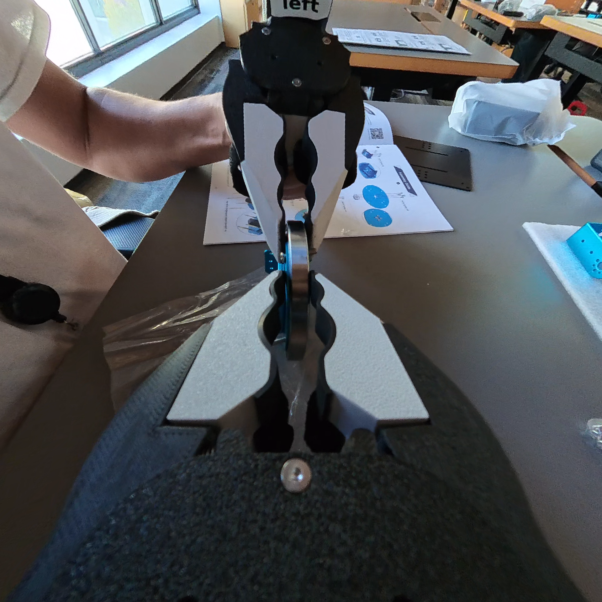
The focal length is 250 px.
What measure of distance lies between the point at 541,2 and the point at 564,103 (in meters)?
0.891

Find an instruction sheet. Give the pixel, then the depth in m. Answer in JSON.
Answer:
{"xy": [374, 202], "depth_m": 0.326}

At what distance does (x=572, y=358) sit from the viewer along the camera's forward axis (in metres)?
0.208

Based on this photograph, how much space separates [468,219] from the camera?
31.2cm

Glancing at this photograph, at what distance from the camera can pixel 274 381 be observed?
0.075 metres

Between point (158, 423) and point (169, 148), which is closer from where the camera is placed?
point (158, 423)

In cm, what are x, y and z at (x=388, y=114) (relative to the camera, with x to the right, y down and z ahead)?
(17.2, -36.7, 49.6)

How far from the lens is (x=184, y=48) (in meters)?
2.645

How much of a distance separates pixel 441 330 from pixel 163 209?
0.326m

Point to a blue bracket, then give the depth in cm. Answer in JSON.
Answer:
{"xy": [586, 247], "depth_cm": 26.6}

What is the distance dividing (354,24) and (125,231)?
127.6 cm

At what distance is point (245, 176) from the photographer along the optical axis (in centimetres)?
15.3

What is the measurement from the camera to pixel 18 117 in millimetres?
244

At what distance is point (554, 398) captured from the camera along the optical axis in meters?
0.188

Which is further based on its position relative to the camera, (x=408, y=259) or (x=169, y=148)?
(x=169, y=148)

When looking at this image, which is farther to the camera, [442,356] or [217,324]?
[442,356]

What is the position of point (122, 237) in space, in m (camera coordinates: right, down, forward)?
(-0.305, -0.109, 0.432)

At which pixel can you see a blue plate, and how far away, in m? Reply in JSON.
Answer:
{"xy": [286, 293], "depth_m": 0.137}

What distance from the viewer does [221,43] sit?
12.259 ft

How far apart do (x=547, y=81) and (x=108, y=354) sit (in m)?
0.711
